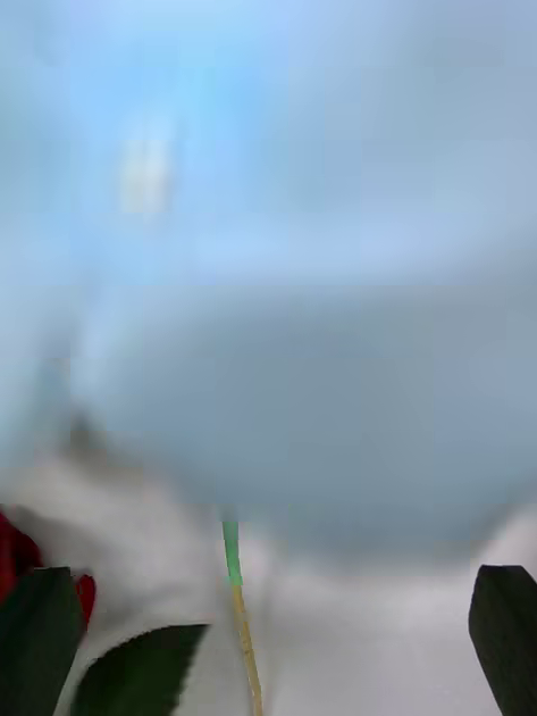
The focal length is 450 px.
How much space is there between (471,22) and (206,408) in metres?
0.123

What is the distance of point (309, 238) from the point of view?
12.3 cm

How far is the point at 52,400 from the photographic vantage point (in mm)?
136

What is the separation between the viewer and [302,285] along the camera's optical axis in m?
0.125

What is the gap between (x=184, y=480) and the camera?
13.5 cm

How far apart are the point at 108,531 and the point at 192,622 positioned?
39 millimetres

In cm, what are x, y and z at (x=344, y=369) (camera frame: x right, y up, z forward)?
(2.1, -0.3, 12.6)

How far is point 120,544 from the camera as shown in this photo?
5.49 inches

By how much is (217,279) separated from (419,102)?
2.78 inches

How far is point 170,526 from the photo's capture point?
13.7 cm

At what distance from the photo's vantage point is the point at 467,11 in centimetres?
11.2

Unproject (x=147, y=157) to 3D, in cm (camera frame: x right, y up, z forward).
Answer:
(-3.4, 5.6, 12.5)

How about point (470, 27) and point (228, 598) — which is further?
point (228, 598)

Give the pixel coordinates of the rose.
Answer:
[10, 557]

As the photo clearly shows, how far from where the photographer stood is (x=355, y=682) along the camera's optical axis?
137 mm

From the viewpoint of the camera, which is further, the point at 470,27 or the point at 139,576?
the point at 139,576
